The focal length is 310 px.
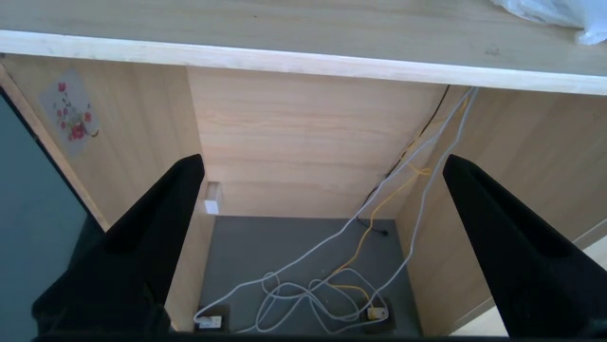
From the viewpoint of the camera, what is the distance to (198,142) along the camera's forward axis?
923 millimetres

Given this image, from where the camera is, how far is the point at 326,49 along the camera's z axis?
252 millimetres

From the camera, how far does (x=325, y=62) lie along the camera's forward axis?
0.814ft

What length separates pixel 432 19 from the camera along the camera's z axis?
1.057 feet

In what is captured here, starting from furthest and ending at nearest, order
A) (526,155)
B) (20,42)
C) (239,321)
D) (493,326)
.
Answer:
(239,321) → (493,326) → (526,155) → (20,42)

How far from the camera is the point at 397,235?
1234 mm

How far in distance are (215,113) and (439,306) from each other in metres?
0.86

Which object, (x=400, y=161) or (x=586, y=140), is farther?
(x=400, y=161)

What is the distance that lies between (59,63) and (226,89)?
49.4 centimetres

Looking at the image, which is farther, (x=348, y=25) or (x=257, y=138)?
(x=257, y=138)

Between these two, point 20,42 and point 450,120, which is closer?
point 20,42

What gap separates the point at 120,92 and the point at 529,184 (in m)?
0.76

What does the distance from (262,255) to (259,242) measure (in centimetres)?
5.0

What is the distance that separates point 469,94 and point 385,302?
2.315 feet

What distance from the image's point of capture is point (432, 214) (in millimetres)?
998

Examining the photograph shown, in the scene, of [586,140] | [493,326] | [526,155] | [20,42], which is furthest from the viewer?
[493,326]

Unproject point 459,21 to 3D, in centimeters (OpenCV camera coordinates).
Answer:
(16.0, -16.3, 32.5)

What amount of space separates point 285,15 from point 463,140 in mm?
717

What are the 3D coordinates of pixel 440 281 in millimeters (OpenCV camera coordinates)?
(408, 305, 948)

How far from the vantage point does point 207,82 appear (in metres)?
0.80

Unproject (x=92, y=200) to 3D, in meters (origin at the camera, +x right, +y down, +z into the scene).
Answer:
(-0.276, 0.028, 0.412)

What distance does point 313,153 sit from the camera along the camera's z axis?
3.273 ft

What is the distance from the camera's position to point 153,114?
1.931 feet
